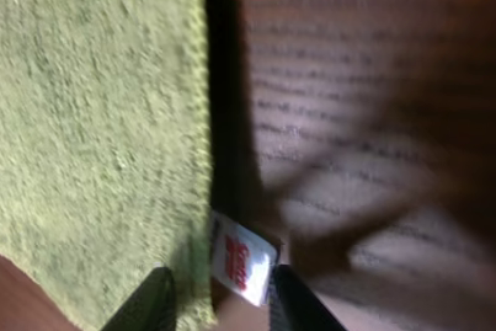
how far r the fingers from the cloth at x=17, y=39
Tell me briefly. approx 92mm
how far r the fingers from the tiny white tag
Tell me briefly. approx 13mm
